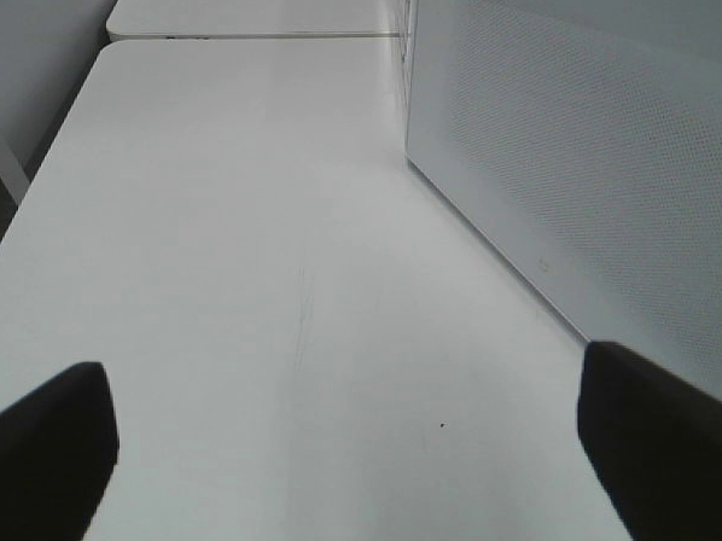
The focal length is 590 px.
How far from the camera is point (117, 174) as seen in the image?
0.545m

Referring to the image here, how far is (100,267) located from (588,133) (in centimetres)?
36.9

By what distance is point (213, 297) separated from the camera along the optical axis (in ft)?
1.485

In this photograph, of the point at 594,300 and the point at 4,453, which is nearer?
the point at 4,453

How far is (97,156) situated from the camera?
22.14 inches

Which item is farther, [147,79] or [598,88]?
[147,79]

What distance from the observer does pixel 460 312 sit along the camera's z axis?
0.442m

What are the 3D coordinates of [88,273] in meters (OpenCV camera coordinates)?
(-0.215, 0.002, 0.469)

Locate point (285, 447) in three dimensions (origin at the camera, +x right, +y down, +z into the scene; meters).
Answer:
(-0.047, 0.110, 0.377)

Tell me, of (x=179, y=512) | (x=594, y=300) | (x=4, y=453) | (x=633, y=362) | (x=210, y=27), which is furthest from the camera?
(x=210, y=27)

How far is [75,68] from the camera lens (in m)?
0.667

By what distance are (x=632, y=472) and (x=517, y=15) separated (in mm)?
308

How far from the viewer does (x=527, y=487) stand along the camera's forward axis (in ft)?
1.183

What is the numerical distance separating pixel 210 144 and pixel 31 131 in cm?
18.3

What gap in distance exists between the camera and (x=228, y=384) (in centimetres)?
40.5

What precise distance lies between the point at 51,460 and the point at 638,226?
1.033 ft

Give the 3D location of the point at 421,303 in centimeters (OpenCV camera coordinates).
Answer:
(4.6, 2.5, 44.8)

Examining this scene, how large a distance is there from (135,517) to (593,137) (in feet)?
1.112

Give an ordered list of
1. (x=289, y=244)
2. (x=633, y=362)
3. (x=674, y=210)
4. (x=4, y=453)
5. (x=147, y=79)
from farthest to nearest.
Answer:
(x=147, y=79) > (x=289, y=244) > (x=674, y=210) > (x=633, y=362) > (x=4, y=453)

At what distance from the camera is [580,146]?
34.7cm

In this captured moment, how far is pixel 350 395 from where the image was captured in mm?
400

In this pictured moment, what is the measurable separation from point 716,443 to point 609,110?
0.271m
